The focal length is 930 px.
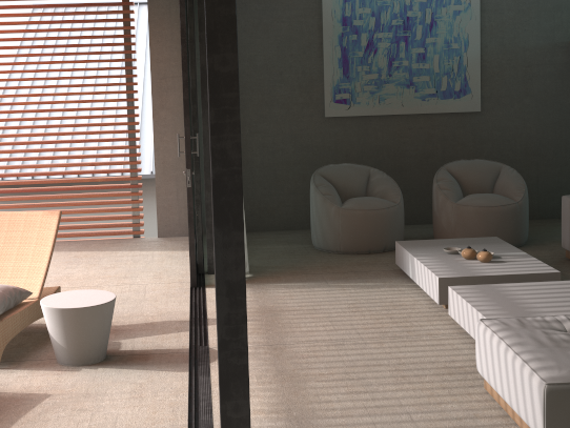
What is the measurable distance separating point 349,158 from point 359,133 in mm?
295

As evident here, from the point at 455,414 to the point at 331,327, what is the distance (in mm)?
1724

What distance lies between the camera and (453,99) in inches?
401

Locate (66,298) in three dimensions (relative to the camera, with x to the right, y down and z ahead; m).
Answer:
(-1.39, 0.53, 5.91)

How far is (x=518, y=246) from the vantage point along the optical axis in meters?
9.01

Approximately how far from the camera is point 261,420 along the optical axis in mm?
4811

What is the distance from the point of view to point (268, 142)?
10085mm

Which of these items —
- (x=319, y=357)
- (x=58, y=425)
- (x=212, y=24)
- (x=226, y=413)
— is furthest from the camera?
(x=319, y=357)

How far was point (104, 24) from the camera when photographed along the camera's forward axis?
1719 cm

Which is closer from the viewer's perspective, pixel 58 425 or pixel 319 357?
pixel 58 425

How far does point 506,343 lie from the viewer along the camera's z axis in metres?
4.68

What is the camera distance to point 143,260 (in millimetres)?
8956

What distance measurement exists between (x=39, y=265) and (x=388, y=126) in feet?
15.9

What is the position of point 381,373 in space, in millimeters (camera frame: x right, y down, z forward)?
(557, 925, 5477)

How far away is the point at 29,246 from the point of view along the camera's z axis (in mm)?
6597

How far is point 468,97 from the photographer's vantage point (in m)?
10.2

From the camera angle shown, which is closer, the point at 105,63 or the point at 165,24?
the point at 165,24

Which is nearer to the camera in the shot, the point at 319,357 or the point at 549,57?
the point at 319,357

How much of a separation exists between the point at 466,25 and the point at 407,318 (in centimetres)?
455

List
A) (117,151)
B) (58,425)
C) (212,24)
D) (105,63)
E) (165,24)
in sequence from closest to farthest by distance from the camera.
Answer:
1. (212,24)
2. (58,425)
3. (165,24)
4. (117,151)
5. (105,63)

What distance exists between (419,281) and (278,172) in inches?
125

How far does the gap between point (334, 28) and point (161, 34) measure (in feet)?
6.11

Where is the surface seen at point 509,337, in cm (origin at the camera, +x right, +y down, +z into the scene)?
(113, 62, 476)
